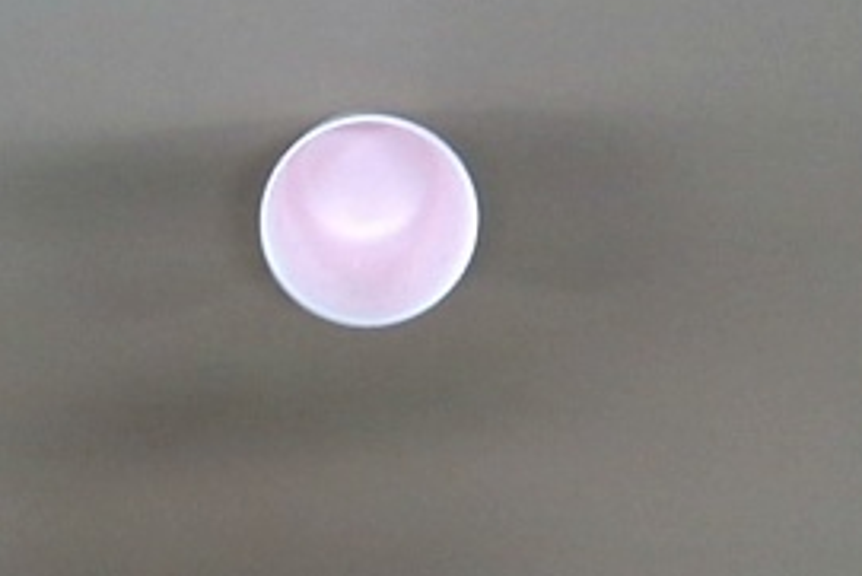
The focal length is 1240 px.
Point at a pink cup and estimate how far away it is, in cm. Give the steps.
Position in the image: (367, 217)
Edge pixels: (259, 222), (478, 222)
Apparent size = 478 − 259 = 219 px
Real size ≈ 8.8 cm
Depth = focal length × real size / apparent size = 1240 × 8.8 / 219 = 49.8 cm
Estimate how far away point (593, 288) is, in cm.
53.4
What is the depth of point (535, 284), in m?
0.532
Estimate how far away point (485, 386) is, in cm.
54.4
